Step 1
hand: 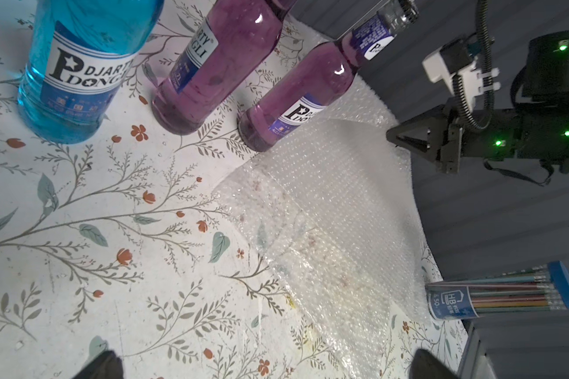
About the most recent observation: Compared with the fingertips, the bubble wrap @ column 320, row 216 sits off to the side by 83 millimetres to the right.
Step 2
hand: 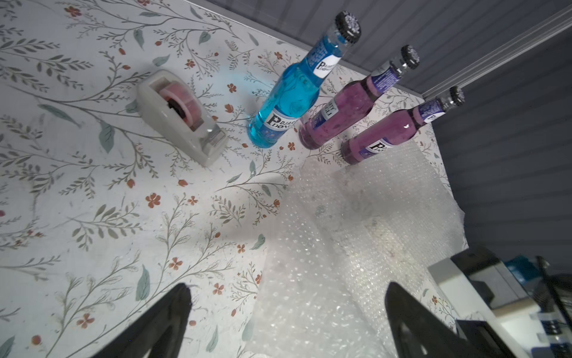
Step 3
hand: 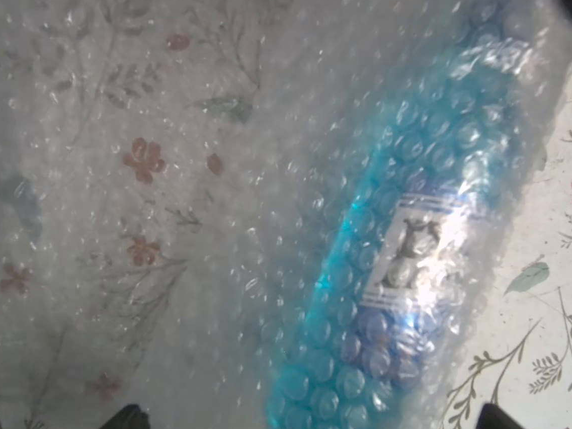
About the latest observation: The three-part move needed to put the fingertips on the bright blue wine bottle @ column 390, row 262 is 28 millimetres to the right, 26 millimetres up and 37 millimetres forward.
